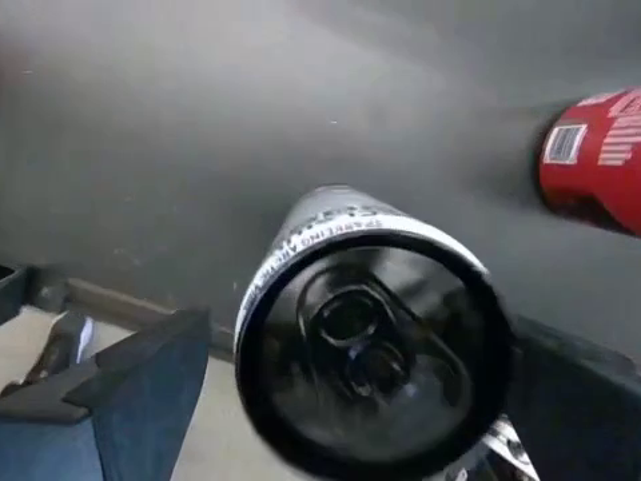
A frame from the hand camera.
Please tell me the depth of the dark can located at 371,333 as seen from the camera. 8 cm
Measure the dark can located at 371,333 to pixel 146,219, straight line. 19 cm
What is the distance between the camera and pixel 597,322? 25 cm
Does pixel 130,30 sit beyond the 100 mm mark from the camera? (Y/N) Y
